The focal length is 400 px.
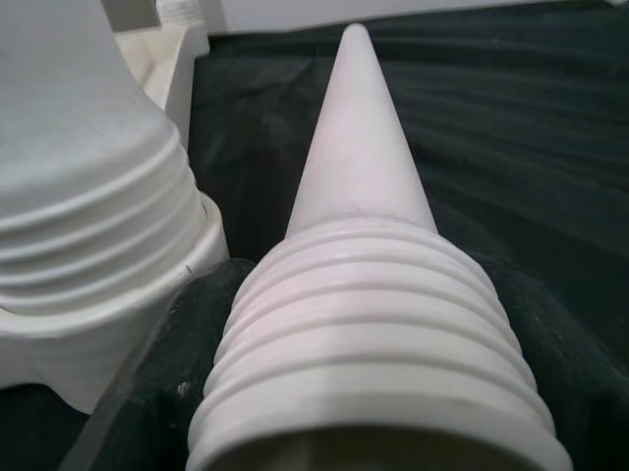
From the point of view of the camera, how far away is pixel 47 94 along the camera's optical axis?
6.1 cm

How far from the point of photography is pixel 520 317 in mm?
65

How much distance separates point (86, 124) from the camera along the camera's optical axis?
0.211 ft

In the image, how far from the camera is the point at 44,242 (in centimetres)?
6.2

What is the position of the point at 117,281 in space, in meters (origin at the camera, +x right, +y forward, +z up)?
(-0.035, 0.070, -0.009)

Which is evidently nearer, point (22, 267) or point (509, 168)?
point (22, 267)

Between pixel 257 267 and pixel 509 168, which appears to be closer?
pixel 257 267

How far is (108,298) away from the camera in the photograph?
0.233 feet

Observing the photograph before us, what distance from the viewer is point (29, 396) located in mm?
105

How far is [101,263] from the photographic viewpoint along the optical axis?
6.7cm

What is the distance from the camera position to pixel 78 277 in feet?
0.218

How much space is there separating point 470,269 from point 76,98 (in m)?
0.070

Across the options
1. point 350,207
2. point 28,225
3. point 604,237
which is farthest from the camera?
point 604,237

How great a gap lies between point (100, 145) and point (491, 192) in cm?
21.9

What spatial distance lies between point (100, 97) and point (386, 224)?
0.172ft

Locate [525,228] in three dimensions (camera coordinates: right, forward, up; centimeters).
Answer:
(10.7, 20.1, 0.1)

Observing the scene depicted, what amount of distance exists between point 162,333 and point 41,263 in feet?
0.075

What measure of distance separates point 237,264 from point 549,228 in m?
0.183

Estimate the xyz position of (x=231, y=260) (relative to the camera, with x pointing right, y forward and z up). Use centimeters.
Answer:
(-1.5, 7.3, -0.5)

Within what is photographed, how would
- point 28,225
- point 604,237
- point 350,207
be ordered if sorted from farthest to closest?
1. point 604,237
2. point 350,207
3. point 28,225

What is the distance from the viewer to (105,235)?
0.215 feet

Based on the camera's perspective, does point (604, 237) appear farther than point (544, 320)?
Yes
